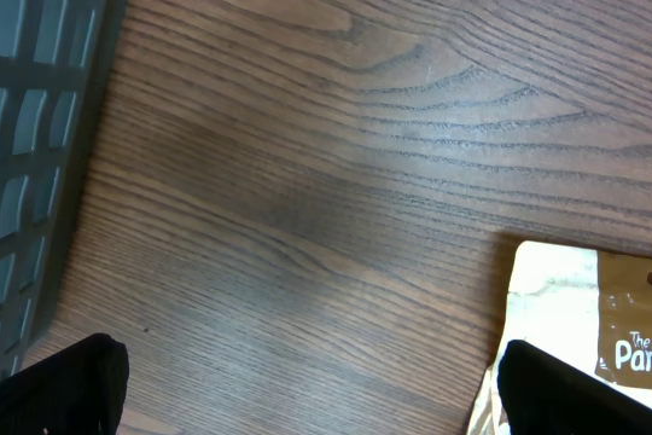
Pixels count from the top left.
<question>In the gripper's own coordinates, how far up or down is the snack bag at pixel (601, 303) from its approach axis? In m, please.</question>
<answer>It's 0.053 m down.</answer>
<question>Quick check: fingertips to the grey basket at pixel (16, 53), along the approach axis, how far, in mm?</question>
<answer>That'd be 71 mm.</answer>
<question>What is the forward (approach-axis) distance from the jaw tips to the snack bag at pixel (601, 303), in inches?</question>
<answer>3.5 in from the fingertips.</answer>
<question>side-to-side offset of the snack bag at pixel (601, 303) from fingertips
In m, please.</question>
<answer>That's 0.149 m right.</answer>
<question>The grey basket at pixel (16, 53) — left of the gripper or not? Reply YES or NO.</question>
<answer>YES</answer>
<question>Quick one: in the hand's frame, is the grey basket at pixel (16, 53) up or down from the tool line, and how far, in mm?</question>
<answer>You'd move 65 mm up.</answer>
